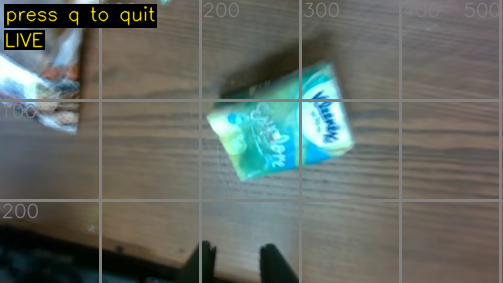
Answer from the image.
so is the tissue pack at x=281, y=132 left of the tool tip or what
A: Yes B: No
B
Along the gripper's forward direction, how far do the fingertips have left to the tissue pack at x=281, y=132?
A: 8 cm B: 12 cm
A
